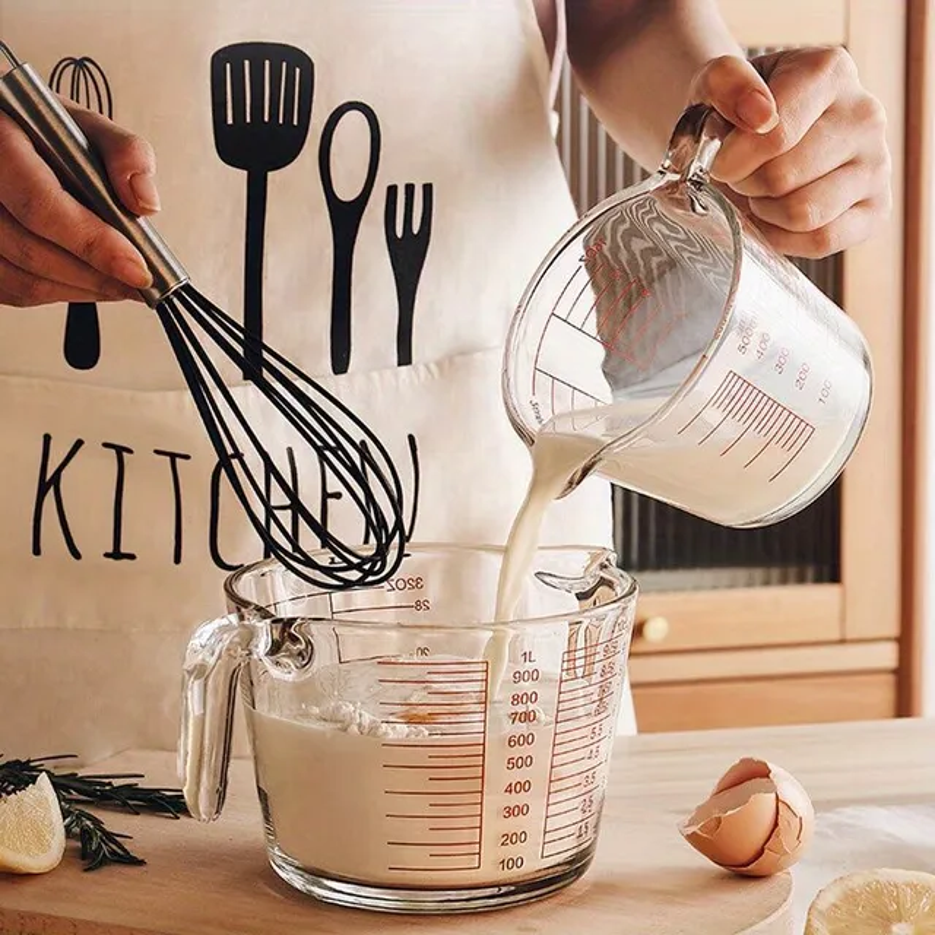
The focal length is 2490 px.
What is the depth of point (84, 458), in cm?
123.4
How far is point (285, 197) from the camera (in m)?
1.257
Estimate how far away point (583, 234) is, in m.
1.077
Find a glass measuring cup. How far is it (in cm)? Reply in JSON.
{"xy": [417, 725], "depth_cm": 95.3}
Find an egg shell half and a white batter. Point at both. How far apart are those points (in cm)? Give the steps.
Egg shell half: pixel (753, 820), depth ≈ 97.8 cm
White batter: pixel (427, 785), depth ≈ 95.3 cm
Offset across the image ≈ 12.8 cm
Depth offset = 97.8 - 95.3 = 2.5 cm
Total distance = √(offset across the image² + depth offset²) = √(12.8² + 2.5²) = 13.0 cm
